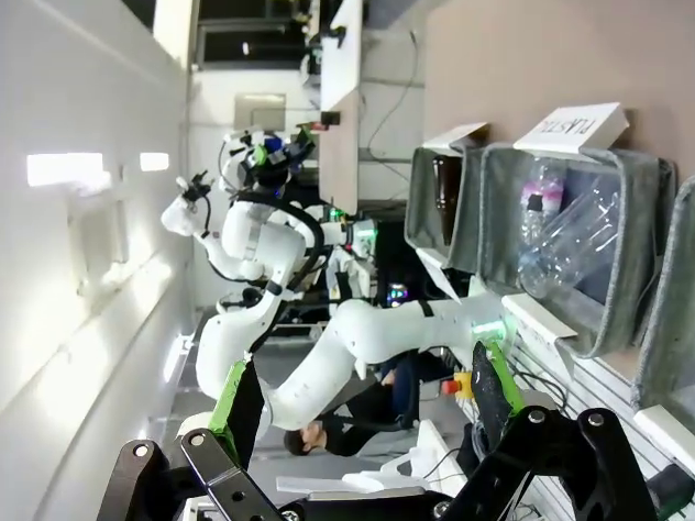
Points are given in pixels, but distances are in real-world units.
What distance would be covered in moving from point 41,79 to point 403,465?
8.455 ft

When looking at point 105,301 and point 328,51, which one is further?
point 105,301

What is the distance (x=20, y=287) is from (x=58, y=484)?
1157mm

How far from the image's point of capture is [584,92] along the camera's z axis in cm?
44.8

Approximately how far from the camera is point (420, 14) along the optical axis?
2970 mm

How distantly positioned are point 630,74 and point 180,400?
432.1cm

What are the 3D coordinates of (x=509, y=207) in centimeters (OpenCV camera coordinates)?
(25.2, -8.4, 59.1)

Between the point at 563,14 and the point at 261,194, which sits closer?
the point at 563,14

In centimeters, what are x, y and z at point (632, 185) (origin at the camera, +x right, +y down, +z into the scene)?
(26.4, -7.1, 30.3)

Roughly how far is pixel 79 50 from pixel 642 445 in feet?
10.501

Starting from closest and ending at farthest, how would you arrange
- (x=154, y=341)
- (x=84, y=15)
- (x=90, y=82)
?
(x=84, y=15) → (x=90, y=82) → (x=154, y=341)

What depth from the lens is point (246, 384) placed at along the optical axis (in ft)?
0.444

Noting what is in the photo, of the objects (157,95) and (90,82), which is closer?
(90,82)

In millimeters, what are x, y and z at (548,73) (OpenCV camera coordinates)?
(306, -288, 517)

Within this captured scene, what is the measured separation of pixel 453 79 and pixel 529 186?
17.21 inches

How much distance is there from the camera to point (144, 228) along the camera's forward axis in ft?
11.729

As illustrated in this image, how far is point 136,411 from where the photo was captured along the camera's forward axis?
3.050 meters

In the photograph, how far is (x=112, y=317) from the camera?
2691mm

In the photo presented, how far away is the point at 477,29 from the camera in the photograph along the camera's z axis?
27.44 inches

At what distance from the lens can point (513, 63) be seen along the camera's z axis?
0.602 meters

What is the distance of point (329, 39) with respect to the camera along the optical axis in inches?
82.10

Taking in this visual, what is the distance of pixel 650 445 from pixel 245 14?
20.025 ft

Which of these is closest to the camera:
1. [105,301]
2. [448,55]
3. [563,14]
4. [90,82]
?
[563,14]
